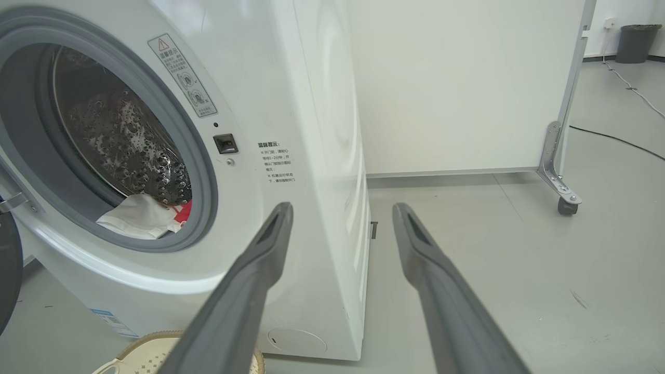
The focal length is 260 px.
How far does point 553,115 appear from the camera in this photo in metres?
0.769

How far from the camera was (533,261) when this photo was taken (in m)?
0.663

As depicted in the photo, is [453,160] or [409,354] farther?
[453,160]

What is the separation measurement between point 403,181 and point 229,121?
93.4 centimetres

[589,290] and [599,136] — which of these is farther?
[599,136]

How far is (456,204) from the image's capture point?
91.0 cm

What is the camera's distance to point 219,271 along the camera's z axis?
0.423 metres

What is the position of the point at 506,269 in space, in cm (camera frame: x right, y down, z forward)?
(46.0, 17.4, 65.6)

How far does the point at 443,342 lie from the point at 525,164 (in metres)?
1.043

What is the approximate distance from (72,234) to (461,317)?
2.042 ft

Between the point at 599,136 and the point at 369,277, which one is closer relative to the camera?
the point at 369,277

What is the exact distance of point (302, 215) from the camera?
0.995 ft

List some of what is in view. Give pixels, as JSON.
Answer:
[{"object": "cable", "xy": [618, 139]}]

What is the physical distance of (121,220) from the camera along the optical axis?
44.0cm

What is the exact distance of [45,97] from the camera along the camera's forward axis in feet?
1.156

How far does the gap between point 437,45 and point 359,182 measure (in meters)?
0.480

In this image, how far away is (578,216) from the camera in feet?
2.495

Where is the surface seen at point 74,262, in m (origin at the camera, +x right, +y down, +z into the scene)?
(-0.469, 0.110, 0.455)
